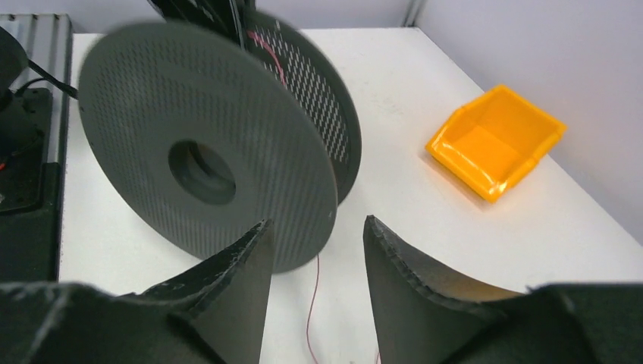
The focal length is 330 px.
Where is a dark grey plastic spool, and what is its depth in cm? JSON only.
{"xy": [180, 95], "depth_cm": 19.9}
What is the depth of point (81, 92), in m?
0.220
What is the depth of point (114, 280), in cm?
30.9
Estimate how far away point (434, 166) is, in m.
0.486
